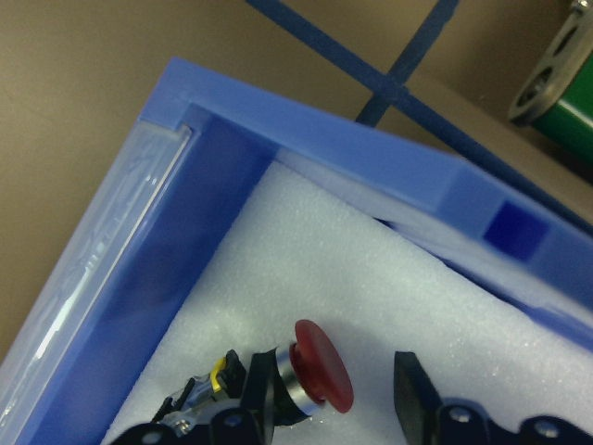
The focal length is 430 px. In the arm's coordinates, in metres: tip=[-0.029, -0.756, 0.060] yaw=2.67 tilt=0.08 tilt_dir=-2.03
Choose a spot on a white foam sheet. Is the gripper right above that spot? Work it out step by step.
White foam sheet: pixel (301, 255)
Going straight down, the gripper lands at: (332, 377)
Gap right in the picture: about -0.011 m
Gap up in the picture: about 0.043 m
Picture right, in the arm's axes = (cos(yaw), sin(yaw)) = (cos(2.67), sin(2.67)) = (-0.891, 0.454)
Picture up, in the arm's axes = (-sin(yaw), cos(yaw)) = (-0.454, -0.891)
Move = gap right * picture right + gap up * picture up = -0.011 * (-0.891, 0.454) + 0.043 * (-0.454, -0.891) = (-0.010, -0.043) m
Target = tip + move = (-0.029, -0.756) + (-0.010, -0.043) = (-0.039, -0.799) m
Distance to move = sqrt((-0.010)^2 + (-0.043)^2) = 0.044 m
Lined up (within 0.02 m)? 0.044 >= 0.02, so no
